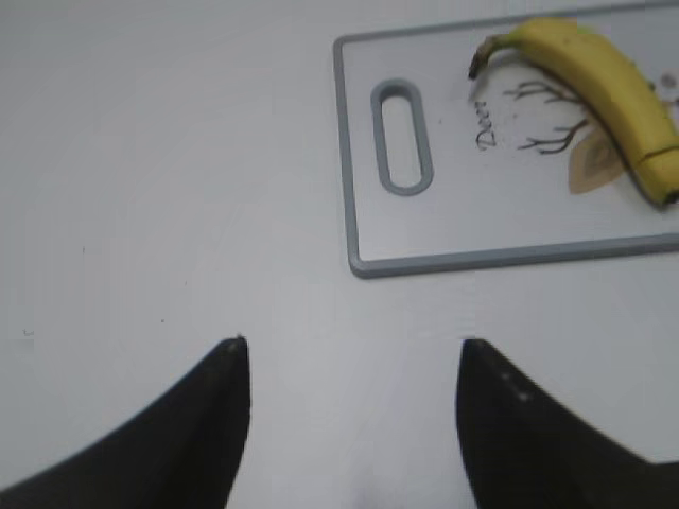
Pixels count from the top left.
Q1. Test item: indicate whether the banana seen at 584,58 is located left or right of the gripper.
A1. Right, judging by the image.

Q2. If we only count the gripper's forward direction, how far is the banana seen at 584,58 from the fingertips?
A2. Estimated 31.1 cm.

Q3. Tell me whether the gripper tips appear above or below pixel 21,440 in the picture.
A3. In the picture, the gripper tips are above pixel 21,440.

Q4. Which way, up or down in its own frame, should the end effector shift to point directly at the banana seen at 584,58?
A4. Go up.

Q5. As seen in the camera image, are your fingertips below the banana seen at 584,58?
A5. Yes.

